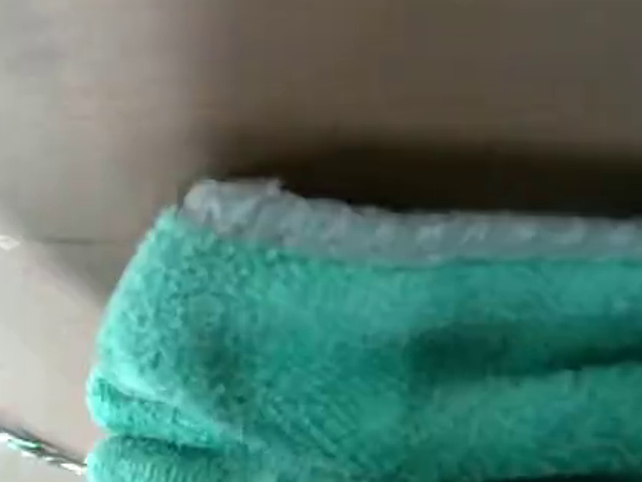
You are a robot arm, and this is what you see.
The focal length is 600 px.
Tell me how far into the scene the green cloth @ 434,364 sits, measured from the camera. Give it in meters. Number only. 0.07
Need the farther of the surface at 123,133 and the surface at 14,340 from the camera. surface at 14,340
Work out how far the surface at 311,450 is from the camera's viewpoint. Give it in meters. Number only. 0.07
does the surface at 269,175 exceed 0.1 m in distance from the camera
(yes/no) no
